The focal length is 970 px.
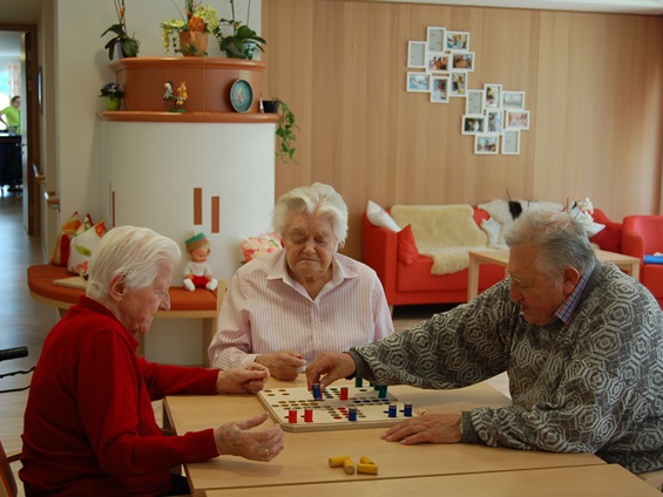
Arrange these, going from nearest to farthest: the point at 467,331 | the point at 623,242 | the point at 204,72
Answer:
the point at 467,331
the point at 204,72
the point at 623,242

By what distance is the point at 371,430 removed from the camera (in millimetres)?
2397

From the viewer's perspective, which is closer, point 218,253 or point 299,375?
point 299,375

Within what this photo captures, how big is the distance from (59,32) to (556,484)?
5.16 metres

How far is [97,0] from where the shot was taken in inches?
249

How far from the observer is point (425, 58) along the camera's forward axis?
8319mm

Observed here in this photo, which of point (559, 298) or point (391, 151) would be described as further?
point (391, 151)

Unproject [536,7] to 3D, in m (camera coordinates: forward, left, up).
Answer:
(8.50, -1.80, 2.11)

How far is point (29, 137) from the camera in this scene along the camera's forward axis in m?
11.1

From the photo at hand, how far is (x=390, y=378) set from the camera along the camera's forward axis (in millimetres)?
2742

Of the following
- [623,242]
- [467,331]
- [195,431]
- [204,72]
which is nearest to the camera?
[195,431]

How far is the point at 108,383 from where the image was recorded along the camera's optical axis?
215 cm

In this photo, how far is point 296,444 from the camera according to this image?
2273 mm

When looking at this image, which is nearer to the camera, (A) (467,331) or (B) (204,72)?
(A) (467,331)

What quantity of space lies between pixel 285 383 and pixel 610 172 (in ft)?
22.8

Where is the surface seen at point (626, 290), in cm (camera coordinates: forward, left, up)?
(237, -72, -10)

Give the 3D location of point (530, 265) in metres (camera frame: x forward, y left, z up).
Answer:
(2.43, -0.50, -0.04)

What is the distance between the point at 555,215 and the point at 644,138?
23.7ft

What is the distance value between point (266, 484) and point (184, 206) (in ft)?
12.6

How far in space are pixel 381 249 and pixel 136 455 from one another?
5.65 meters

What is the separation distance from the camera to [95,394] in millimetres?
2144

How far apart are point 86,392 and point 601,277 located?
128 cm

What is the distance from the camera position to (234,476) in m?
2.08
